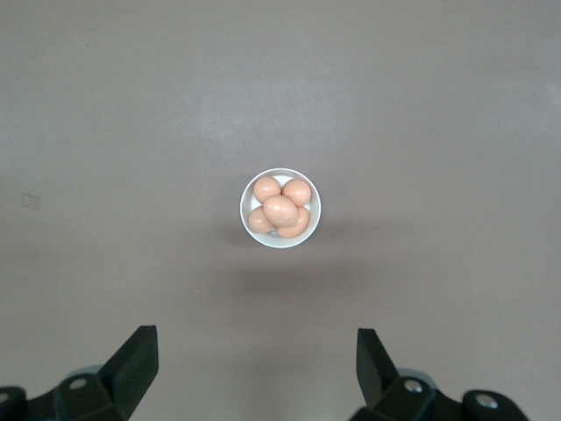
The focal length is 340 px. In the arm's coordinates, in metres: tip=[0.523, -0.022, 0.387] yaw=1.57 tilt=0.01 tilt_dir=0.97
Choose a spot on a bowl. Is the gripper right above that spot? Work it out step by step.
Bowl: pixel (281, 174)
Going straight down, the gripper lands at: (271, 224)
Error right in the image ≈ 0.017 m
Error up in the image ≈ 0.072 m
Image right, in the arm's axes = (cos(yaw), sin(yaw)) = (cos(1.57), sin(1.57)) = (0.001, 1.000)
Image up, in the arm's axes = (-sin(yaw), cos(yaw)) = (-1.000, 0.001)
Move = error right · image right + error up · image up = 0.017 · (0.001, 1.000) + 0.072 · (-1.000, 0.001) = (-0.072, 0.017) m
New position = tip + move = (0.523, -0.022) + (-0.072, 0.017) = (0.451, -0.005) m
Length of the move = √((-0.072)² + 0.017²) = 0.074 m
Lined up (within 0.02 m)? 0.074 ≥ 0.02, so no
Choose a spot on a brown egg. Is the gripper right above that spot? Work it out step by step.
Brown egg: pixel (287, 232)
Going straight down, the gripper lands at: (271, 224)
Error right in the image ≈ 0.023 m
Error up in the image ≈ -0.013 m
Image right, in the arm's axes = (cos(yaw), sin(yaw)) = (cos(1.57), sin(1.57)) = (0.001, 1.000)
Image up, in the arm's axes = (-sin(yaw), cos(yaw)) = (-1.000, 0.001)
Move = error right · image right + error up · image up = 0.023 · (0.001, 1.000) + (-0.013) · (-1.000, 0.001) = (0.013, 0.023) m
New position = tip + move = (0.523, -0.022) + (0.013, 0.023) = (0.536, 0.001) m
Length of the move = √(0.013² + 0.023²) = 0.026 m
Lined up (within 0.02 m)? 0.026 ≥ 0.02, so no
